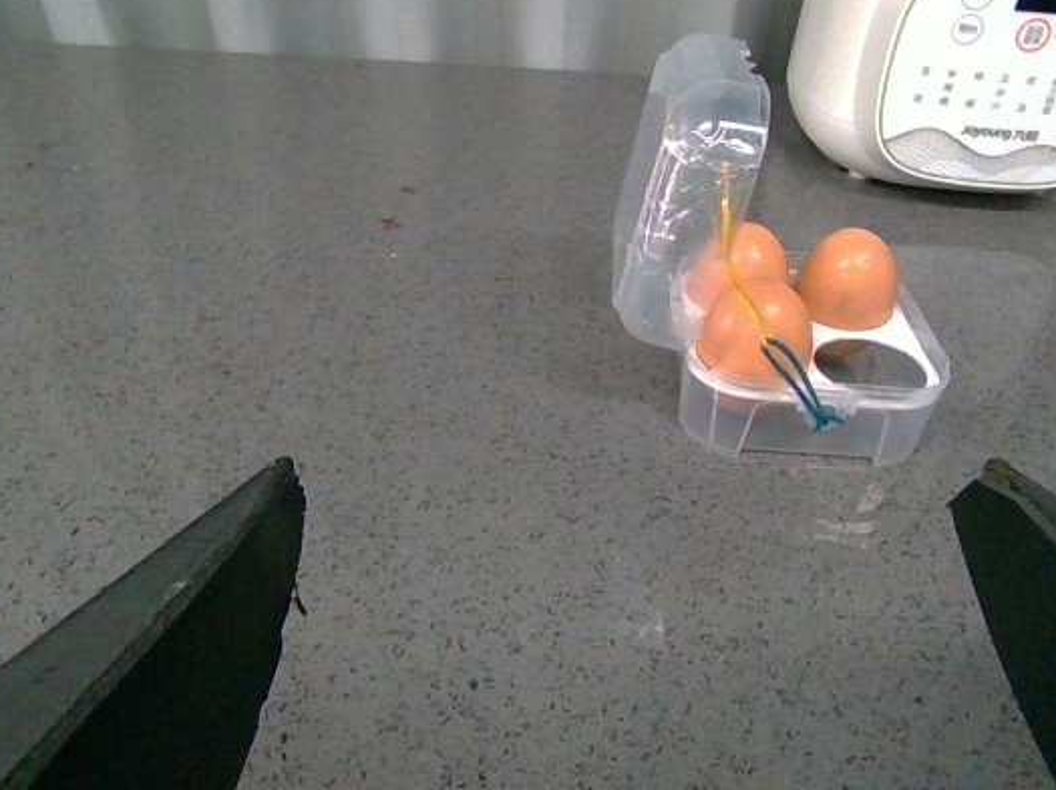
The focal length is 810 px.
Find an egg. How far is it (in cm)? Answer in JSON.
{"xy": [731, 336], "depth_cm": 29.4}
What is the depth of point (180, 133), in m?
0.571
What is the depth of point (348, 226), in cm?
45.8
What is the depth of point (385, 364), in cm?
34.6
